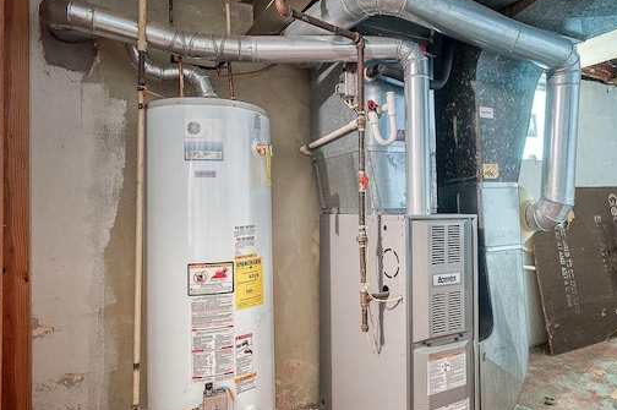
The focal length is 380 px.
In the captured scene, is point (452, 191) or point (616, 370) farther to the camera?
point (616, 370)

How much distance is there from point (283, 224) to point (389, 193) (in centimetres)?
65

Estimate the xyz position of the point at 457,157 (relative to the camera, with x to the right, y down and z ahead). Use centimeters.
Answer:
(80, -25, 196)

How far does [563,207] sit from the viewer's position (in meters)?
1.90

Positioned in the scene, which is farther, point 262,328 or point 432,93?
point 432,93

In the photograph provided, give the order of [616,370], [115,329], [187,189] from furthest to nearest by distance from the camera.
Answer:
[616,370]
[115,329]
[187,189]

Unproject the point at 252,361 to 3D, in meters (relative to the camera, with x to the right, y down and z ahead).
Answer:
(-0.22, 0.64, 1.58)

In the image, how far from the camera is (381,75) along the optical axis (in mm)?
1777

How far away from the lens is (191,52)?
1.64 meters

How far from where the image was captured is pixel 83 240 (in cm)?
177

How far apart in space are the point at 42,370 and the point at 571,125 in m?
2.75

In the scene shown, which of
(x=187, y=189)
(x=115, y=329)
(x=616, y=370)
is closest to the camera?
(x=187, y=189)

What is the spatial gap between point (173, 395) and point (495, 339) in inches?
56.6

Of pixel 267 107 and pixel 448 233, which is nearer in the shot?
pixel 448 233

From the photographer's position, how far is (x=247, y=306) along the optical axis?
1.57 metres

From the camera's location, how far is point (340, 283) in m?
1.95

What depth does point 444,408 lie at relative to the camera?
154 centimetres

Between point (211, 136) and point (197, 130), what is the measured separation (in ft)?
0.18

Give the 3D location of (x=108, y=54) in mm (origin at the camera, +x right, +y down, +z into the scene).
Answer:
(-915, -695, 1825)

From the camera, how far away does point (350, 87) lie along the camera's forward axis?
66.5 inches

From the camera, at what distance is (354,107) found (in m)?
1.62

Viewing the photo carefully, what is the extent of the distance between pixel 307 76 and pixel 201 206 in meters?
1.12

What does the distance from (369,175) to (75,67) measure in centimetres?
140
